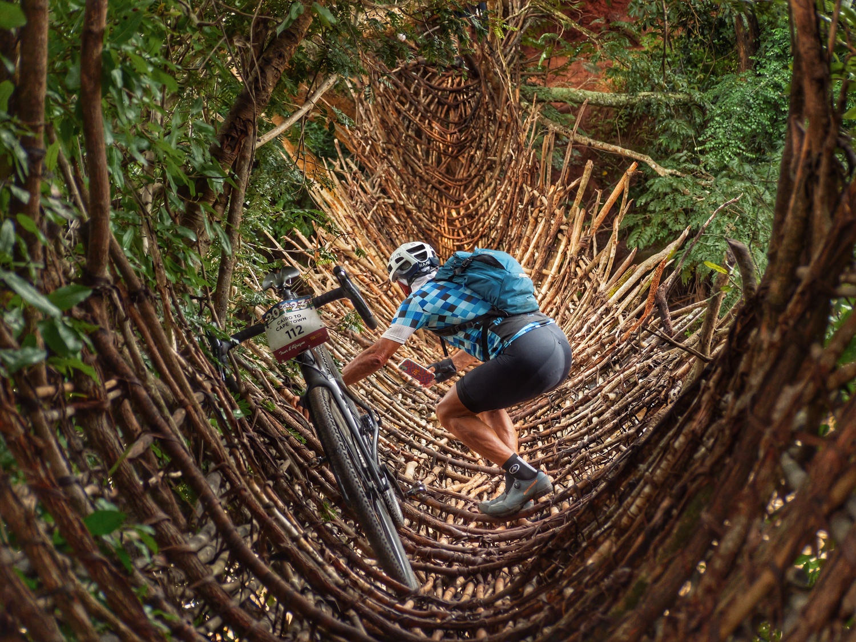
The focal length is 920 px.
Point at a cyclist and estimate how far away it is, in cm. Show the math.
Pixel: (485, 385)
Opposite edges: (398, 249), (552, 487)
Size in pixels = sqrt((552 - 398)^2 + (487 - 249)^2) = 283 px
Actual size ≈ 111.9 cm
Depth = focal length * actual size / size in pixels = 920 * 111.9 / 283 = 363.8 cm
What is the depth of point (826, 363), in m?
1.857
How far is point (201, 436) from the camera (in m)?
2.472
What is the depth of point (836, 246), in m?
1.870
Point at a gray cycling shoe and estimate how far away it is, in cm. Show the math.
Pixel: (518, 496)
Opposite edges: (484, 513), (549, 480)
Size in pixels = sqrt((549 - 484)^2 + (513 - 480)^2) = 73 px
Actual size ≈ 27.6 cm
Depth = focal length * actual size / size in pixels = 920 * 27.6 / 73 = 347.8 cm
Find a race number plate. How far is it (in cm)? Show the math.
Pixel: (294, 328)
Opposite edges: (272, 350), (313, 308)
Size in pixels = sqrt((313 - 272)^2 + (350 - 308)^2) = 59 px
Actual size ≈ 20.9 cm
Depth = focal length * actual size / size in pixels = 920 * 20.9 / 59 = 325.9 cm
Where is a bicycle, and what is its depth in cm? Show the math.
Pixel: (335, 412)
Opposite edges: (273, 273), (412, 589)
Size in pixels = sqrt((412 - 273)^2 + (589 - 273)^2) = 345 px
Actual size ≈ 121.5 cm
Depth = focal length * actual size / size in pixels = 920 * 121.5 / 345 = 324.0 cm
